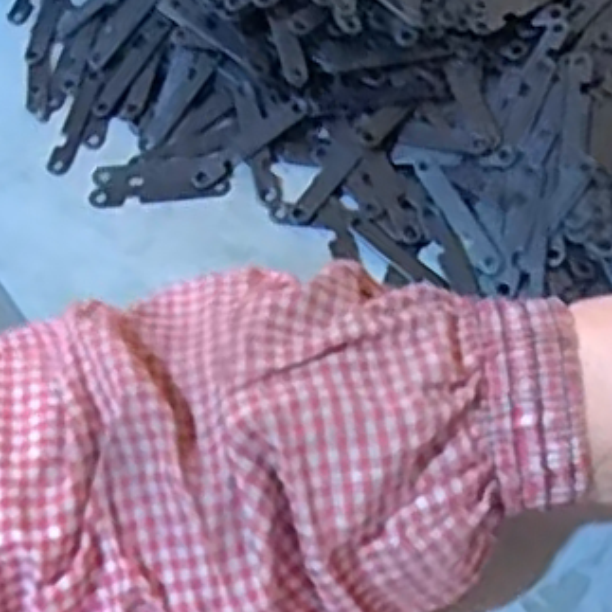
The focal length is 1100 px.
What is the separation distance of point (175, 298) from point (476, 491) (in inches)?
4.06

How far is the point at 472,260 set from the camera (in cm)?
39.7

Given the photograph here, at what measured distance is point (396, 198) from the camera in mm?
405

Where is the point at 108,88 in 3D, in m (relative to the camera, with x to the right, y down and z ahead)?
(-0.079, -0.088, 0.435)

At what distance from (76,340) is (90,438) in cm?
3.1

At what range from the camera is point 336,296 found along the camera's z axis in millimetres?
298

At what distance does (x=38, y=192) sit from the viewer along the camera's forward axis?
1.360 ft

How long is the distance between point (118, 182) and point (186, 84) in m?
0.050

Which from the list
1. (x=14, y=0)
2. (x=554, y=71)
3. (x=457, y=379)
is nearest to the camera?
(x=457, y=379)

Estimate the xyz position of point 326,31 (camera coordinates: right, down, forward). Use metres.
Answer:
(0.007, -0.104, 0.414)

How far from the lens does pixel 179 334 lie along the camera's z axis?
0.311 m

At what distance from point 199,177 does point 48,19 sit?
0.109 meters

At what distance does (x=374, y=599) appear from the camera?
0.292 m

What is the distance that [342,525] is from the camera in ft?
0.898

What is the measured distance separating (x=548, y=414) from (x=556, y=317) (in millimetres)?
28

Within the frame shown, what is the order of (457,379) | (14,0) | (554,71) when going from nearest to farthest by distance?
(457,379) → (554,71) → (14,0)

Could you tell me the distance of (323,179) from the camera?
0.412 metres

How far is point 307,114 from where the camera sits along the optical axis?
0.422 m

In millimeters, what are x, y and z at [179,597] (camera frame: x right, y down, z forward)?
(-33, 74, 281)

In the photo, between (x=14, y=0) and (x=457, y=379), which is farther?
(x=14, y=0)

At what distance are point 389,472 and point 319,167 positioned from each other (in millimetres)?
175
